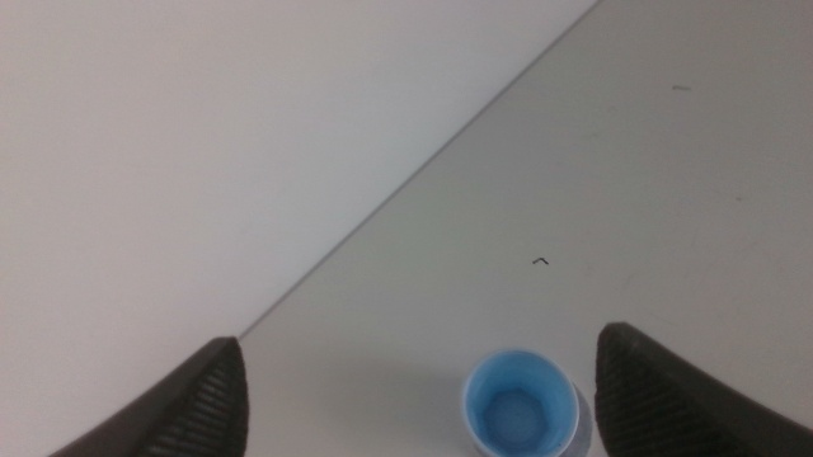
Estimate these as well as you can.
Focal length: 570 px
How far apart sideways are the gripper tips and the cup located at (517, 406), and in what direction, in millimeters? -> right: 81
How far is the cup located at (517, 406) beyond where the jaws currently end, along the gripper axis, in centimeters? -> 26
